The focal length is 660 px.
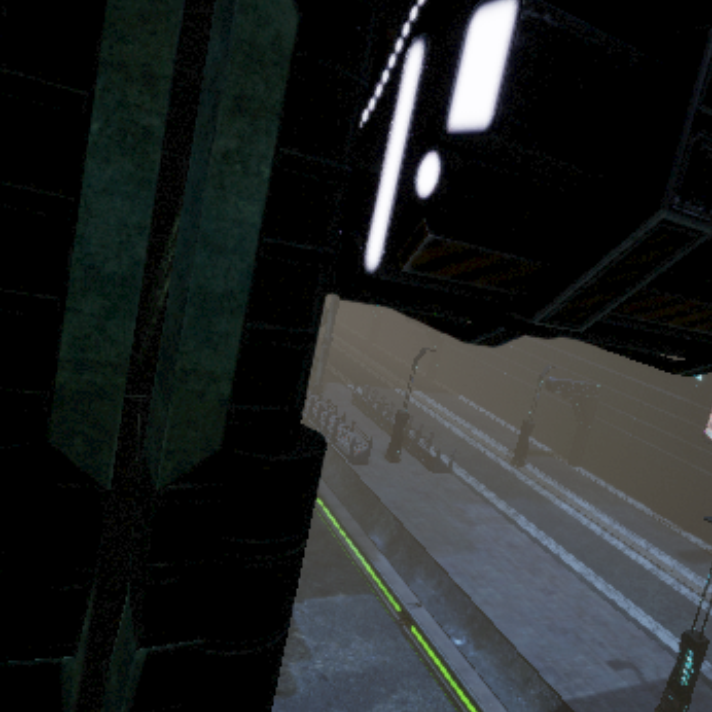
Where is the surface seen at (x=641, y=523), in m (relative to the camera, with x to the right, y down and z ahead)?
(13.49, 7.94, 29.20)

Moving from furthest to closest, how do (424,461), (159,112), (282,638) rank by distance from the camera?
(424,461) → (282,638) → (159,112)

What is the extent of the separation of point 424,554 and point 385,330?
40.3m

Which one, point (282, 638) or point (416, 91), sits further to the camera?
point (282, 638)

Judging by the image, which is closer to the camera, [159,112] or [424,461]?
[159,112]

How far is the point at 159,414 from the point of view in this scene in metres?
2.07

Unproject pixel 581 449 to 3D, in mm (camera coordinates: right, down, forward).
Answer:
(12961, 5376, 35919)

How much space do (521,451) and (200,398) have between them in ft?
111

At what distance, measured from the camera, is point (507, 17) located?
1.68 meters

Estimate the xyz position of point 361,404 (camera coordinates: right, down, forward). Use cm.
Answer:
(58, 290, 3927)

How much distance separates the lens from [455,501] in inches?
1103

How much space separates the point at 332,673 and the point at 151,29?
18408 millimetres

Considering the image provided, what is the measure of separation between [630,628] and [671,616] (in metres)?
2.34

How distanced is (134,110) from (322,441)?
1125 mm

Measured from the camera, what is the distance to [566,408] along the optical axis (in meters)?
37.8

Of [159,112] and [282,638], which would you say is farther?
[282,638]

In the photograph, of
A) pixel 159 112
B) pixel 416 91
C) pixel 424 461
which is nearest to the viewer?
pixel 159 112

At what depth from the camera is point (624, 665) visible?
17903 mm

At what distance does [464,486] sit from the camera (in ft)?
98.1

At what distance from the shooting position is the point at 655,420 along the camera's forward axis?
104ft

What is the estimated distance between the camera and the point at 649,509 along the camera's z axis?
103ft

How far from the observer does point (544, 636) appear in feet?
61.6

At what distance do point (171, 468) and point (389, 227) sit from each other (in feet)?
3.29
